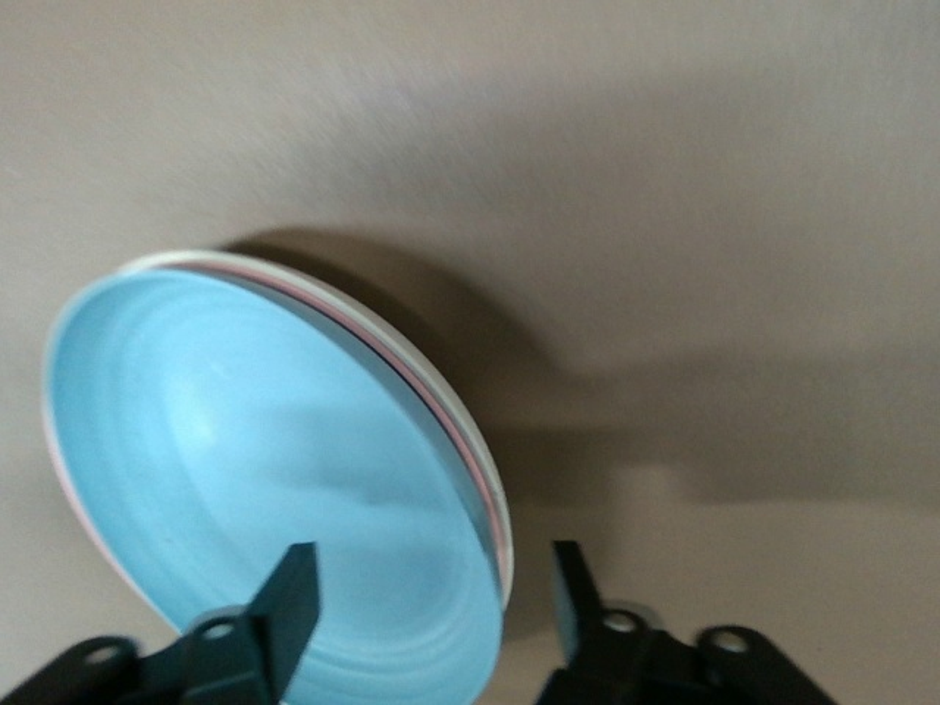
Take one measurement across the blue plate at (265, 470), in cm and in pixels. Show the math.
Real size ≈ 16.7 cm
Opposite edges: (53, 330), (503, 616)
Size in pixels = sqrt((503 - 53)^2 + (616 - 330)^2) = 533 px
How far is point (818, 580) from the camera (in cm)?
17.9
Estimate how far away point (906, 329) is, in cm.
14.0
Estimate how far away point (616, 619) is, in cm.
11.2
